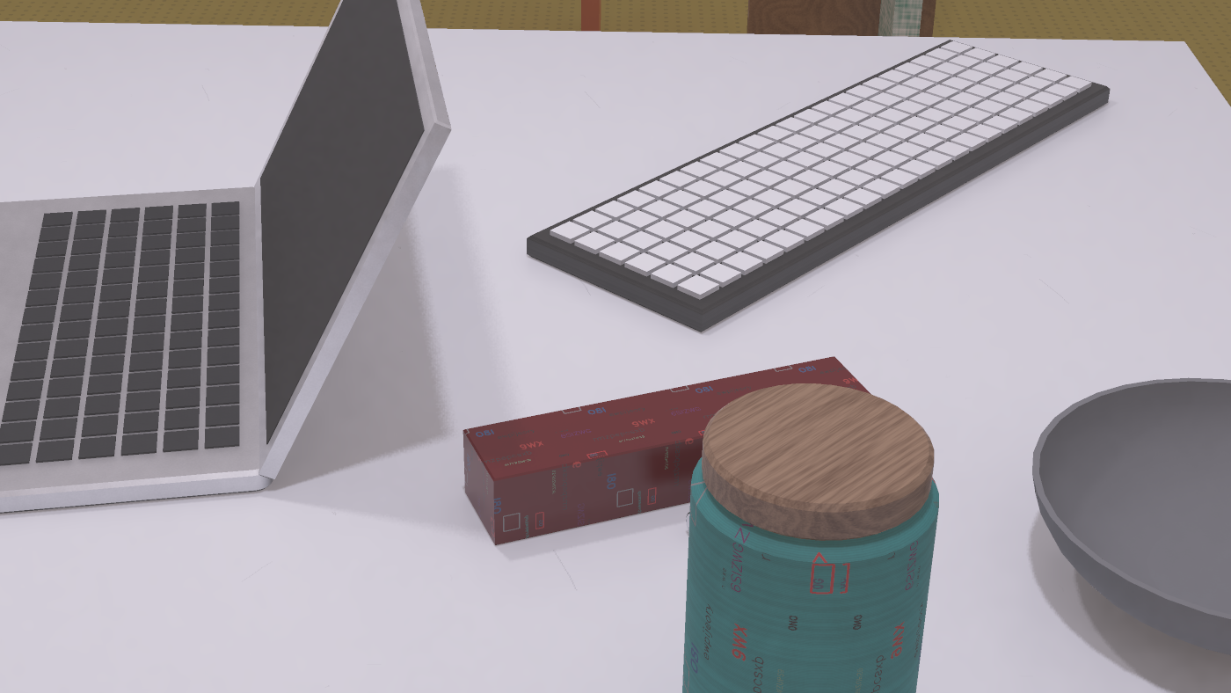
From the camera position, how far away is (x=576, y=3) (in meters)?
3.694

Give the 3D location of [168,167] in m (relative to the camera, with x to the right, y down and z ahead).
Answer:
(-0.280, -0.112, 1.156)

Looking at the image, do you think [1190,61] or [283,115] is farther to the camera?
[1190,61]

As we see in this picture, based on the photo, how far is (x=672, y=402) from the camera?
0.857 metres

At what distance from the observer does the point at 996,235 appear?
1.091 meters

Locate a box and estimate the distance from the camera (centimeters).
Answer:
(607, 454), 81.9 centimeters

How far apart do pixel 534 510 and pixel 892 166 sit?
42.0 centimetres

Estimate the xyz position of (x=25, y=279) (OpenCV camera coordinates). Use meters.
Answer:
(-0.319, -0.036, 1.002)

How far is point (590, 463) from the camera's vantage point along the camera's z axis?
2.678ft

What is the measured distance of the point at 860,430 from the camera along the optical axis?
0.645 metres

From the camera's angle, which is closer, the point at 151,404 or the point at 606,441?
the point at 606,441

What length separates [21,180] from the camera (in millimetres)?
1137

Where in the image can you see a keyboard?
(812, 182)

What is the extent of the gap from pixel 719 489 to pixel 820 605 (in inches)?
2.02

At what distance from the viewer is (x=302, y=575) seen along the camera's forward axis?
2.620 ft

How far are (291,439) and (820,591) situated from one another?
312 millimetres

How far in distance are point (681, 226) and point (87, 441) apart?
1.192 ft

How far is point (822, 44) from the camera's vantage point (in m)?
1.356

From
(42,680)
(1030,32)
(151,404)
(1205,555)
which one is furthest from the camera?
(1030,32)
